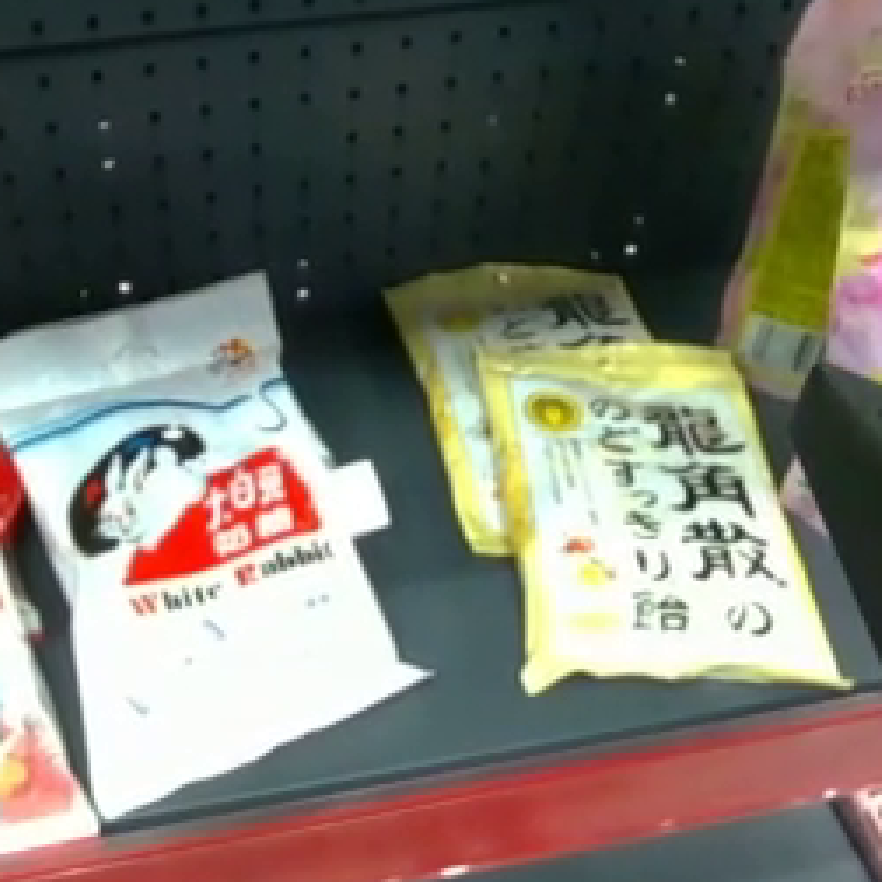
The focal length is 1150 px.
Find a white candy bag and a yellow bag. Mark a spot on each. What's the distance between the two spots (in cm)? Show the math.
White candy bag: at (187, 488), depth ≈ 49.8 cm
Yellow bag: at (670, 593), depth ≈ 48.5 cm
Gap in the image plane ≈ 21.0 cm
Depth gap = 49.8 − 48.5 = 1.3 cm
Straight-line distance = √(gap in the image plane² + depth gap²) = √(21.0² + 1.3²) = 21.0 cm
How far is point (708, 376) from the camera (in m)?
0.58
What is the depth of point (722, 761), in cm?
47.4
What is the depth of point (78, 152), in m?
0.56
